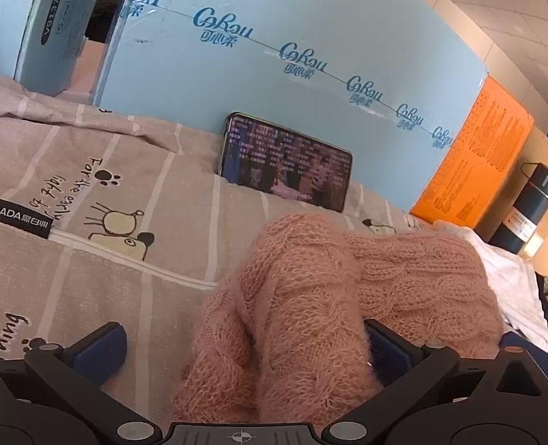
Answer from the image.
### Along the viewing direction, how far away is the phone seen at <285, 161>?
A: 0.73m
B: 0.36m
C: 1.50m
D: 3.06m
B

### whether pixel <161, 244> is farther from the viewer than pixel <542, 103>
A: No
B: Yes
A

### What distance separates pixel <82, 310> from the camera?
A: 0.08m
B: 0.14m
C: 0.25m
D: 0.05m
B

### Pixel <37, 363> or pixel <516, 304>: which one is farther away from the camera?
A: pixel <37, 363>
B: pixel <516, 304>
B

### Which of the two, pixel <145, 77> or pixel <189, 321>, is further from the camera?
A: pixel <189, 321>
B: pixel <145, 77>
B

